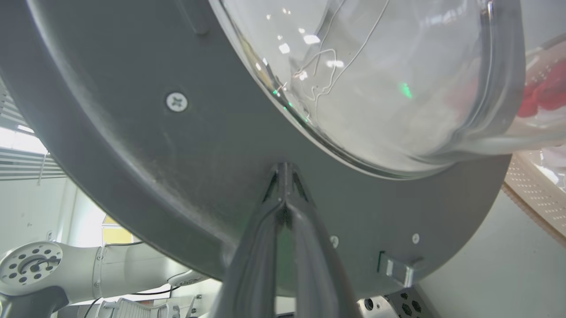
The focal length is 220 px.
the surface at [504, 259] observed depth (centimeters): 41.6
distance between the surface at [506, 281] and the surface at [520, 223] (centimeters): 11.6
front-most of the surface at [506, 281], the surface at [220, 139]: surface at [220, 139]
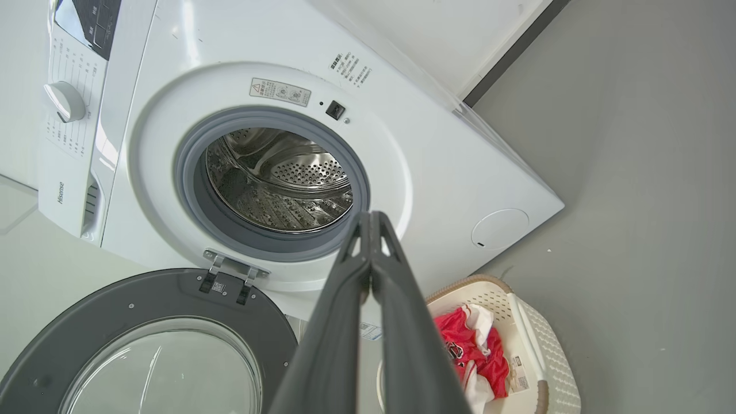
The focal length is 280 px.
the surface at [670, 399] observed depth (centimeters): 33.3
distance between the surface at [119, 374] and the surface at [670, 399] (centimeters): 78.4
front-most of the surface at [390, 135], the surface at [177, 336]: surface at [390, 135]
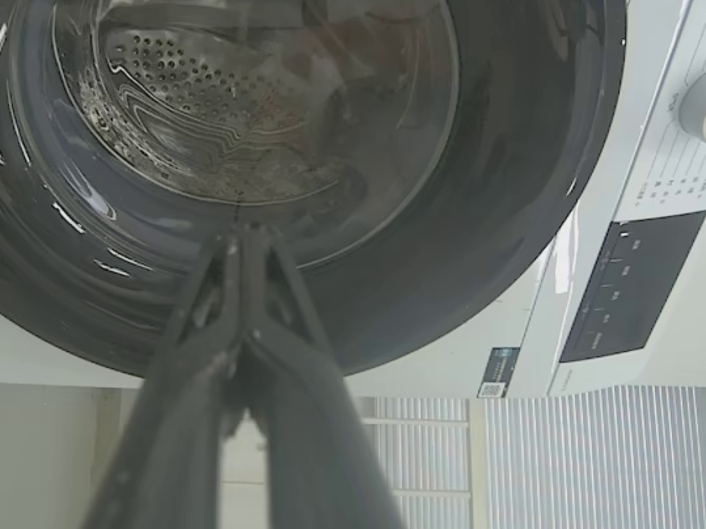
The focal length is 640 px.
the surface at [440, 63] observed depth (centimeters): 45.1
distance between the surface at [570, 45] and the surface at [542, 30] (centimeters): 1.9
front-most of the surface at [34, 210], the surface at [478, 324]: surface at [34, 210]
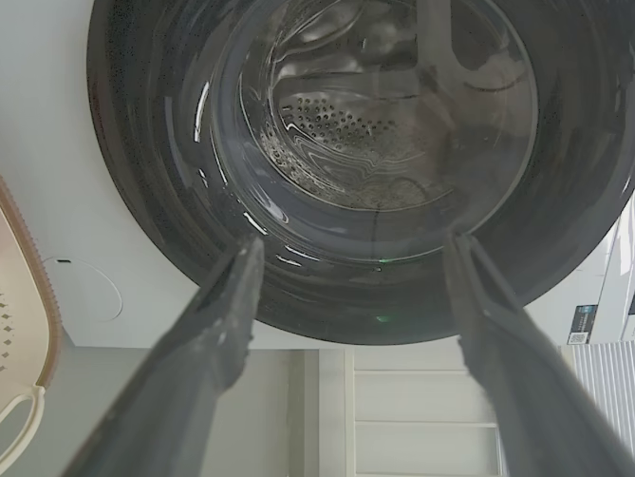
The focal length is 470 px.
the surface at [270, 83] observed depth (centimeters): 48.5
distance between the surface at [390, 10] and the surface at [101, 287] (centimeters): 47.7
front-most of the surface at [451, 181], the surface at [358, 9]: surface at [358, 9]
